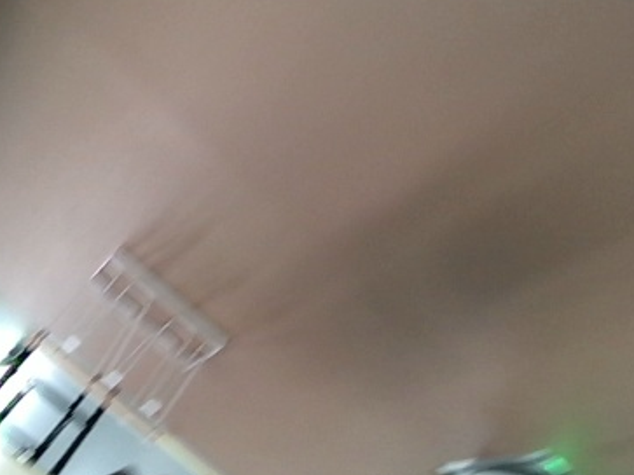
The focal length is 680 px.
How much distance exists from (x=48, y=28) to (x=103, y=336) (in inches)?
25.12

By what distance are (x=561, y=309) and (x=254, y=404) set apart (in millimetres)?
616

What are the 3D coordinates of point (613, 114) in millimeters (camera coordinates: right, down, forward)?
(236, -99, 576)

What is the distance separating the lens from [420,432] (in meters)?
1.013

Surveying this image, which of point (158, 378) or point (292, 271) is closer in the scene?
point (292, 271)

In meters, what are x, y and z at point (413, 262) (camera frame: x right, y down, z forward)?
(0.106, 0.029, 0.782)

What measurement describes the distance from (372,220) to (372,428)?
17.19 inches

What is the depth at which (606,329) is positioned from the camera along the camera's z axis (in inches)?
28.80

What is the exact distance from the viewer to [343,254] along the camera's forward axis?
32.38 inches

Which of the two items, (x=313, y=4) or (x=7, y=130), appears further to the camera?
(x=7, y=130)

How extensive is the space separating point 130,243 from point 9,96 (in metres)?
0.273

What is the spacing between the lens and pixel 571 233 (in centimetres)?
67.0

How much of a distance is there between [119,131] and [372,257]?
1.163 feet

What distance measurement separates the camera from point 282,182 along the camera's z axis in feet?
2.570

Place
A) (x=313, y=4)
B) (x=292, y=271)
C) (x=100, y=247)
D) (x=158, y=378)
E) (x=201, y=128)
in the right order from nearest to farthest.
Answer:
(x=313, y=4) → (x=201, y=128) → (x=292, y=271) → (x=100, y=247) → (x=158, y=378)

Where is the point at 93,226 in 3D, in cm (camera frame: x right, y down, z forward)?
(-34.7, -1.8, 101.6)

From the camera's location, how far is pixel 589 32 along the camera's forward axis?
1.771 ft

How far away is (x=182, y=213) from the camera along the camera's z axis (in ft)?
2.954

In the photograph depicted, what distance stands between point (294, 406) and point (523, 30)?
29.50 inches

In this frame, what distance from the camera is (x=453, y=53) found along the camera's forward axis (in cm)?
59.4

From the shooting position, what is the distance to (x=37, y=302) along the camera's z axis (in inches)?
51.04

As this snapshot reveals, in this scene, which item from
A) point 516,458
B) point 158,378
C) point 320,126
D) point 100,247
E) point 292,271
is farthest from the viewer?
point 158,378

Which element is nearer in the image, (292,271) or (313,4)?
(313,4)
